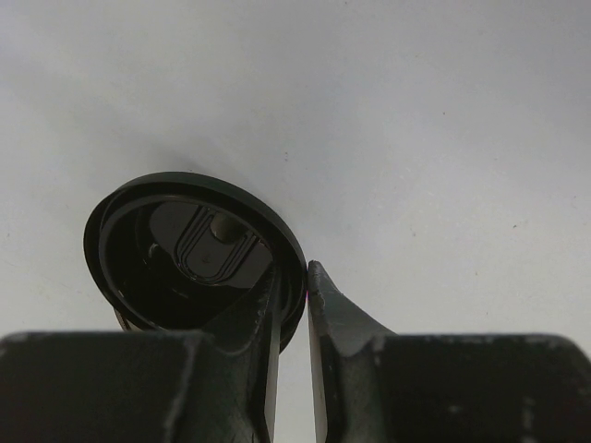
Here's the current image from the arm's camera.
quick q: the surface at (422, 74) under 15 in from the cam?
Yep.

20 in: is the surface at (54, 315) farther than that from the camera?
Nope.

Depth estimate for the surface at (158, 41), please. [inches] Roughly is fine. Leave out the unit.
9

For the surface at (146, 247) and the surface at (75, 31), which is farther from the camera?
surface at (75, 31)

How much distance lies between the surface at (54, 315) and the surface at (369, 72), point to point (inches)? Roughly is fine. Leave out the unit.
12

